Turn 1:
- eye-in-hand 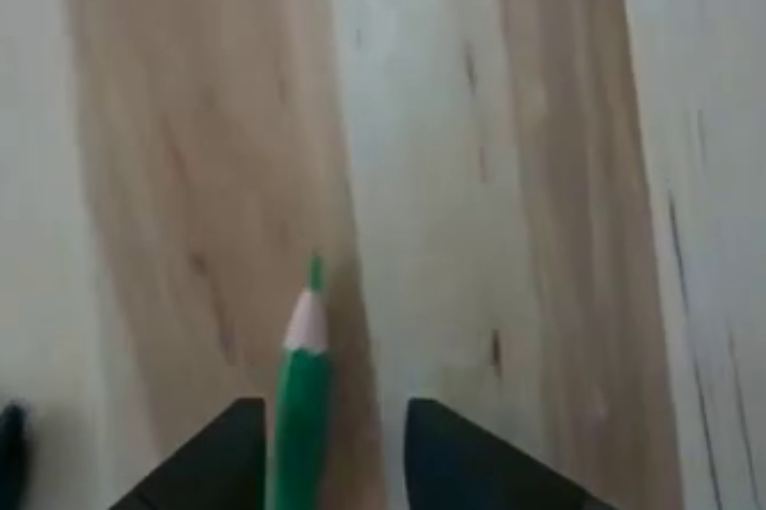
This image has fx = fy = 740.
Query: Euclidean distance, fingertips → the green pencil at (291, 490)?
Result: 0.011 m
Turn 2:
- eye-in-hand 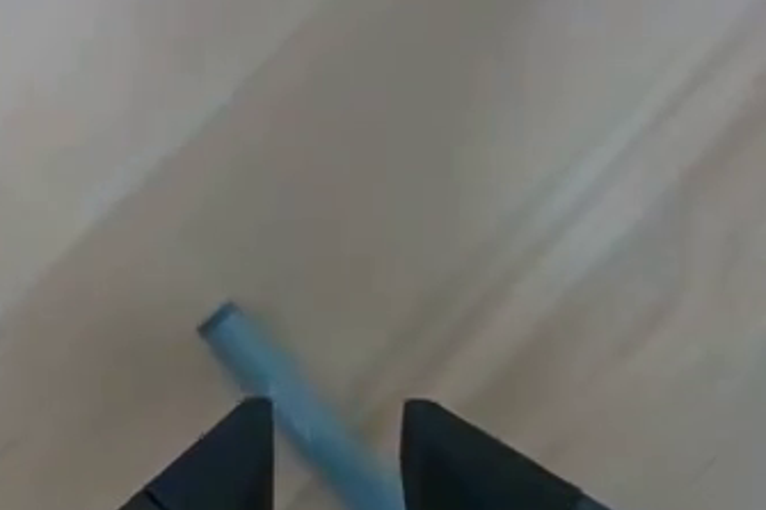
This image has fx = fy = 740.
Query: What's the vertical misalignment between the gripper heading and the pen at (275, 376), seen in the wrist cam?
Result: 0.002 m up
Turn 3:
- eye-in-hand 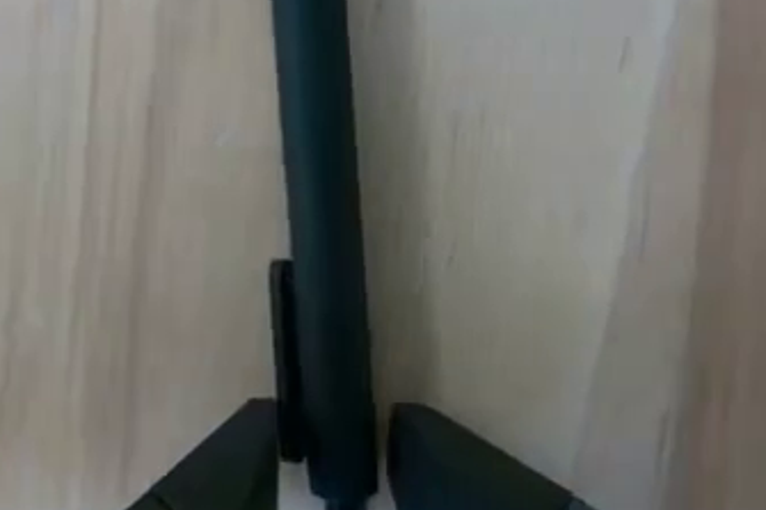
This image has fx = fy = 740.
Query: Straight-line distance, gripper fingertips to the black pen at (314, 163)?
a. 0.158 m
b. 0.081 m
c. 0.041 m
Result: c
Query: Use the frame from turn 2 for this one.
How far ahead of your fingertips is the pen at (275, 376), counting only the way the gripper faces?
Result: 0.017 m
